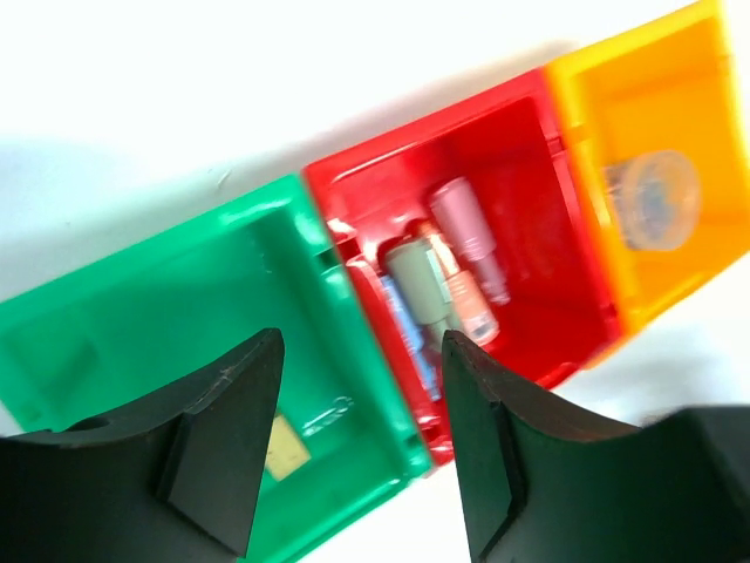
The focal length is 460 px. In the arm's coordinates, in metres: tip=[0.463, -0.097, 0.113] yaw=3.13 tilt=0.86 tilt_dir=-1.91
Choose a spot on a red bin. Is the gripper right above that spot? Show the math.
Red bin: pixel (496, 140)
Going straight down, the gripper lands at: (332, 321)
Error right in the picture ~ 0.094 m
Error up in the picture ~ 0.084 m
Picture right, in the arm's axes = (cos(yaw), sin(yaw)) = (cos(3.13), sin(3.13)) = (-1.000, 0.012)
Picture up, in the arm's axes = (-sin(yaw), cos(yaw)) = (-0.012, -1.000)
Move = error right * picture right + error up * picture up = 0.094 * (-1.000, 0.012) + 0.084 * (-0.012, -1.000) = (-0.095, -0.083) m
Target = tip + move = (0.463, -0.097) + (-0.095, -0.083) = (0.368, -0.180) m
Distance to move = sqrt((-0.095)**2 + (-0.083)**2) = 0.126 m
Lined up (within 0.02 m)? 0.126 >= 0.02, so no
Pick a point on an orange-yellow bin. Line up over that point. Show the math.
Orange-yellow bin: pixel (652, 88)
Going straight down, the gripper lands at: (332, 321)
Error right in the picture ~ 0.208 m
Error up in the picture ~ 0.124 m
Picture right, in the arm's axes = (cos(yaw), sin(yaw)) = (cos(3.13), sin(3.13)) = (-1.000, 0.012)
Picture up, in the arm's axes = (-sin(yaw), cos(yaw)) = (-0.012, -1.000)
Move = error right * picture right + error up * picture up = 0.208 * (-1.000, 0.012) + 0.124 * (-0.012, -1.000) = (-0.209, -0.122) m
Target = tip + move = (0.463, -0.097) + (-0.209, -0.122) = (0.254, -0.219) m
Distance to move = sqrt((-0.209)**2 + (-0.122)**2) = 0.242 m
Lined up before moving (within 0.02 m)? 0.242 >= 0.02, so no
